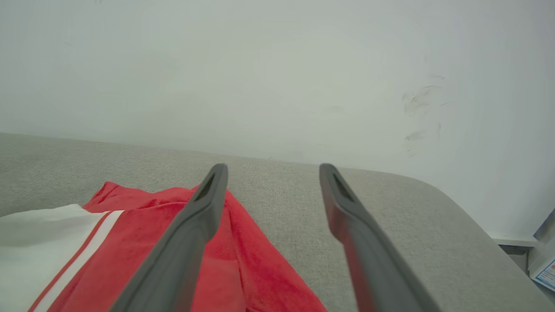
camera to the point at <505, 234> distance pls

72.8 centimetres

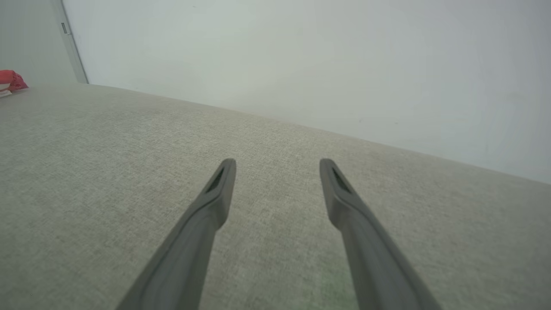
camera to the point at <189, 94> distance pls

62.0 centimetres

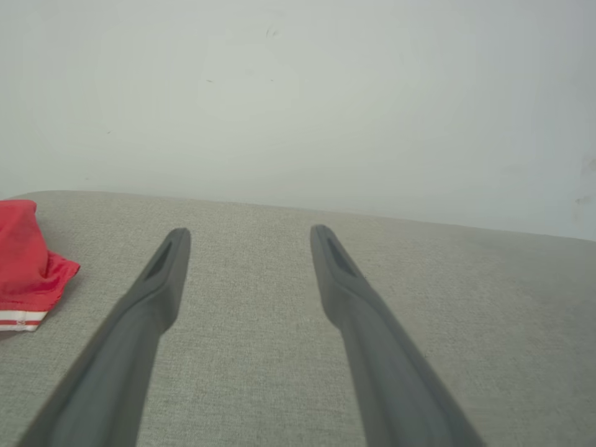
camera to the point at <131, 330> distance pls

6.5 centimetres

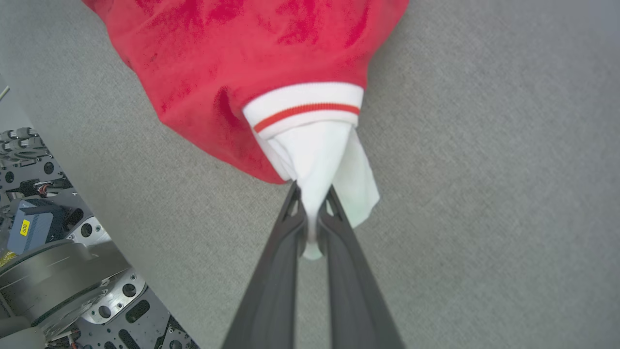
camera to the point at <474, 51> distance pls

20.0 centimetres

